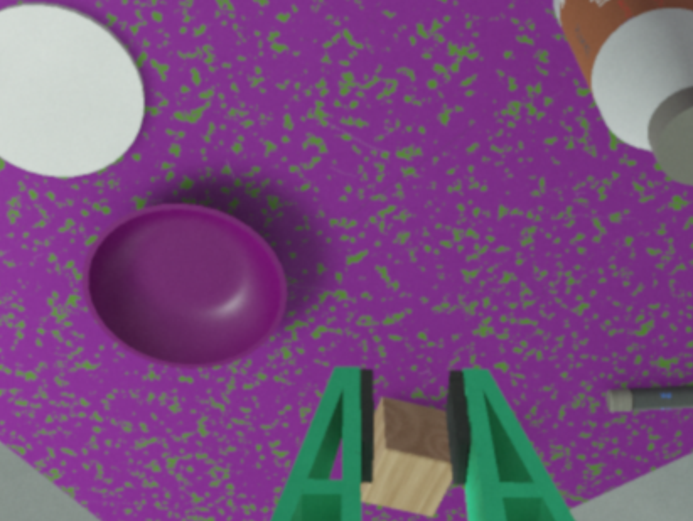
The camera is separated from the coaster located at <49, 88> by 471 millimeters.
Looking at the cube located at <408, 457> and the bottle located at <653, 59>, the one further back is the cube.
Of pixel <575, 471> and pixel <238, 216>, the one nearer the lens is pixel <238, 216>.
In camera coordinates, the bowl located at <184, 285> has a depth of 534 millimeters.
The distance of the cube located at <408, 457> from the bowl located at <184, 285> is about 149 millimeters.
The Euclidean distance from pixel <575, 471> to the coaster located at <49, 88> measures 369 millimeters.
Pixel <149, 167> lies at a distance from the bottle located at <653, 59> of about 248 millimeters.
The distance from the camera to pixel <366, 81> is 474 millimeters.
